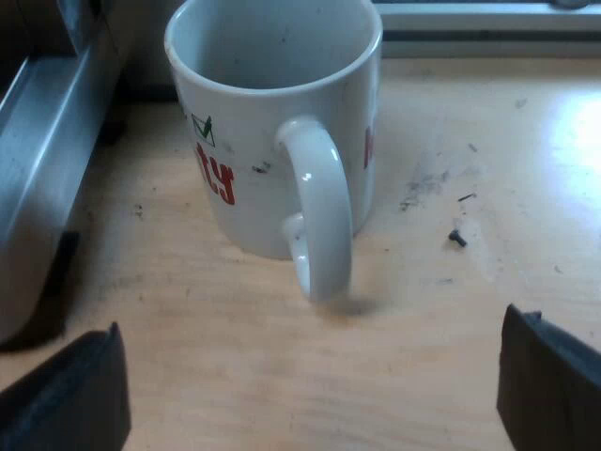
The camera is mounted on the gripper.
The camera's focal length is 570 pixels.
Kindly provide the distance between point column 49, row 177 and point column 342, row 185.
A. 0.08 m
B. 0.05 m
C. 0.14 m
C
the depth at point column 570, row 347?
A. 0.09 m
B. 0.04 m
C. 0.02 m
A
Which sits closer to the camera, point column 451, row 208 or point column 322, row 428, in this frame?
A. point column 451, row 208
B. point column 322, row 428
B
Can you tell me whether point column 49, row 177 or point column 342, row 185 is closer to the camera?
A. point column 342, row 185
B. point column 49, row 177
A
Is the camera more than 0.047 m away from point column 563, row 347?
A. Yes
B. No
A
Range to point column 421, row 256?
A. 0.03 m
B. 0.12 m
C. 0.26 m
D. 0.06 m
C
